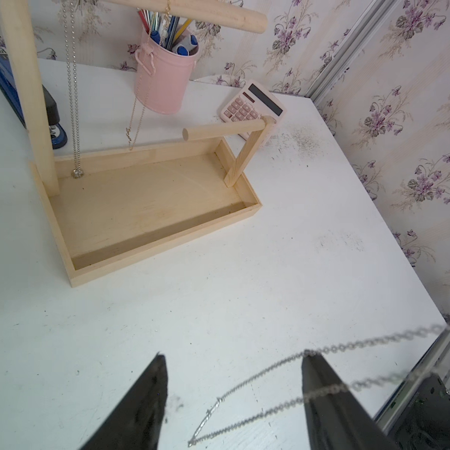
> Test item: indicate whether the short dowel seen at (x=222, y=132) is located left or right of the gripper.
left
> Estimate the straight-line distance from the gripper tips to the jewelry display stand seen at (x=147, y=208).
330 mm
> How deep is the short dowel seen at (x=222, y=132) relative to the fingertips, in the gripper's pointing direction?
276 mm
